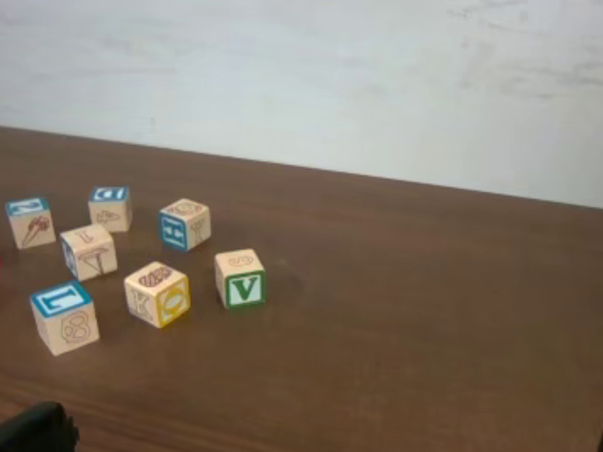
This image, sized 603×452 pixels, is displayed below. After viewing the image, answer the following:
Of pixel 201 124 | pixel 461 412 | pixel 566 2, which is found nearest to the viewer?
pixel 461 412

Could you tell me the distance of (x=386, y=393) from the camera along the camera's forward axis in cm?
33.5

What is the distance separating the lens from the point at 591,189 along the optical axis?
0.58m

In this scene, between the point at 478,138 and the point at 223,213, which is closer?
the point at 223,213

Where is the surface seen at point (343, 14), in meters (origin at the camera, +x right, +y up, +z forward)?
(0.044, 0.216, 0.563)

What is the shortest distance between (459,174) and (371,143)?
105 mm

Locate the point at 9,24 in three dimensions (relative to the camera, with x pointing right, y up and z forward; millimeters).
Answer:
(-339, 234, 660)

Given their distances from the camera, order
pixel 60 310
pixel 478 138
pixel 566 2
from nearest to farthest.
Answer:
1. pixel 60 310
2. pixel 566 2
3. pixel 478 138

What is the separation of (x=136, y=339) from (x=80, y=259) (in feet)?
0.30

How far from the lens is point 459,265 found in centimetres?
46.8

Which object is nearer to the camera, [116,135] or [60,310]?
[60,310]

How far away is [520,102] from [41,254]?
472 millimetres

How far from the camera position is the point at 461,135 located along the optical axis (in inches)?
23.15

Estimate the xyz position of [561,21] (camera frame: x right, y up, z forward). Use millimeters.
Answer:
(249, 196, 512)

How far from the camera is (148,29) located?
622 mm

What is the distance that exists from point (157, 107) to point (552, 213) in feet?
1.52

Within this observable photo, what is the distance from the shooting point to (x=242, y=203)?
1.837ft

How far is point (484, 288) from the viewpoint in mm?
440

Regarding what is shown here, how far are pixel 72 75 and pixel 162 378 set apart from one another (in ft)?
1.53

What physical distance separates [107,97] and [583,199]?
0.56 meters

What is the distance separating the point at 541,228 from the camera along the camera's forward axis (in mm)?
536

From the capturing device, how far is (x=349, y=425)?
31.3 centimetres
